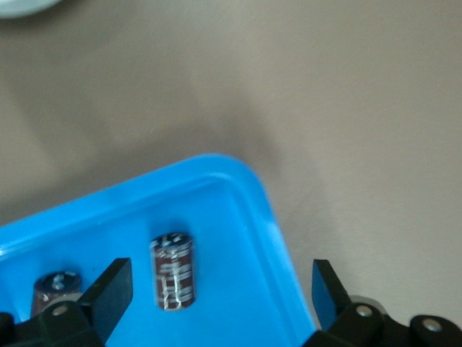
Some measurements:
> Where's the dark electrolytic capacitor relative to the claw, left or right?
Left
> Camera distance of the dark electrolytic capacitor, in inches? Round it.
8 inches
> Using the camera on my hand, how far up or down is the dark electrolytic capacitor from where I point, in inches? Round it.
Down: 1 inch
